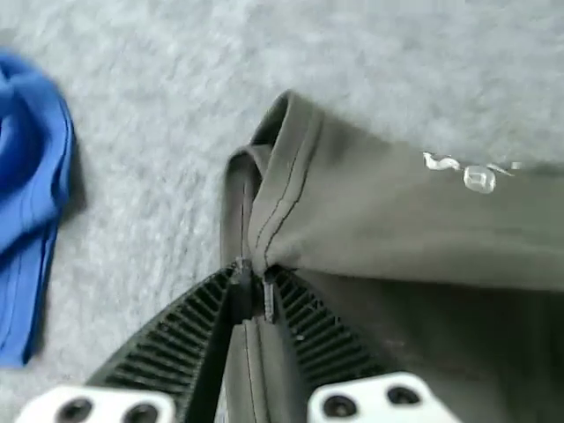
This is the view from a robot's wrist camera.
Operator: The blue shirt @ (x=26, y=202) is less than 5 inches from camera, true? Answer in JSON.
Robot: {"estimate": false}
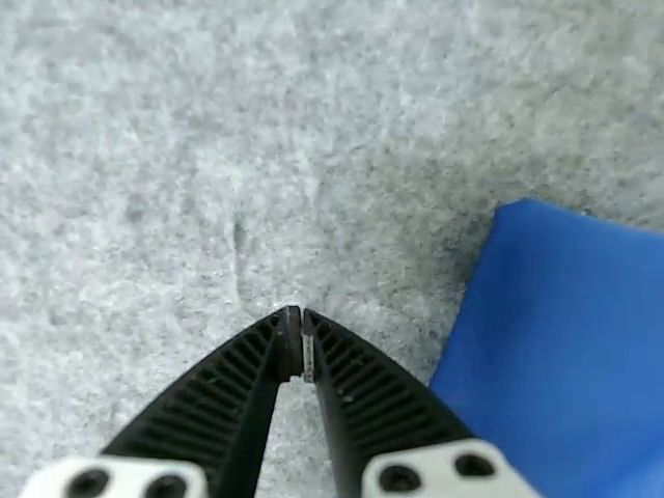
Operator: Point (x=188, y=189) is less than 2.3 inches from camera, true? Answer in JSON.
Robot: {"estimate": false}
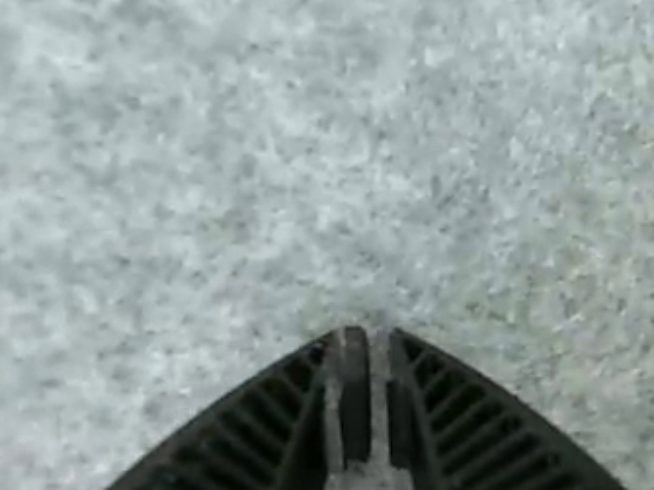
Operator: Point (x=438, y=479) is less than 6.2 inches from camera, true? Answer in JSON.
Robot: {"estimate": true}
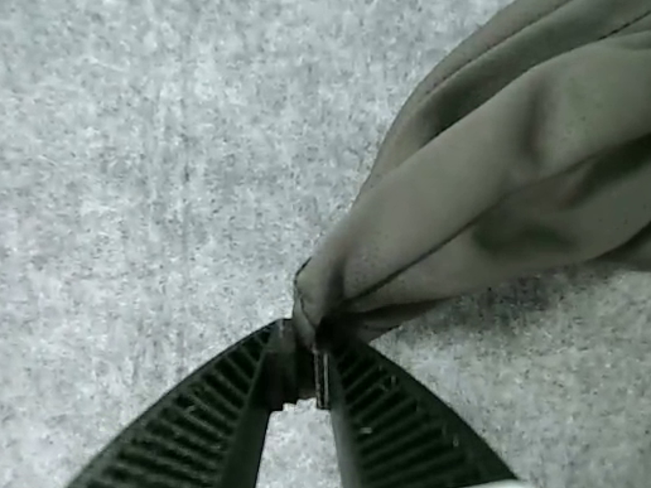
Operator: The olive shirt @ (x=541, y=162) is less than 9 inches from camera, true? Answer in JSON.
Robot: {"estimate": true}
